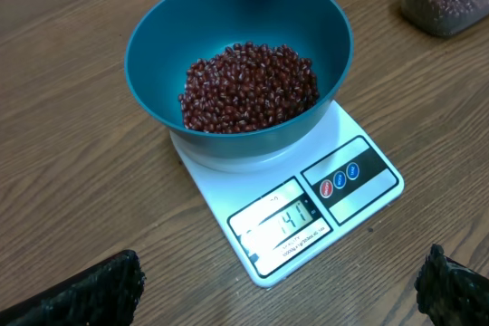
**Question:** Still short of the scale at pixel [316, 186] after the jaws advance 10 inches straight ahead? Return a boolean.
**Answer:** false

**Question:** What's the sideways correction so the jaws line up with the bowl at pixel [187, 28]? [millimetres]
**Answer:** From here, 88 millimetres left.

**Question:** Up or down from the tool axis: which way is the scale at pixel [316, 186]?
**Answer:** The gripper should go down.

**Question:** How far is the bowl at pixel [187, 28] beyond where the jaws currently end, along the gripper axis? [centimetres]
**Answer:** Still 21.9 centimetres.

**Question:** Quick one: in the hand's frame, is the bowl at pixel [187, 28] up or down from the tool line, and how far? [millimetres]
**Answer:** The gripper should go 66 millimetres up.

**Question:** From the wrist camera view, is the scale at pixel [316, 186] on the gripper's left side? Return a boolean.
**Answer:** false

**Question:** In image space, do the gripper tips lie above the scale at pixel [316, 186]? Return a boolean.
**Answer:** False.

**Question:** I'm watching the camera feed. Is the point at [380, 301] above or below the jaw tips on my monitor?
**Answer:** In the image, the point at [380, 301] is below the jaw tips.

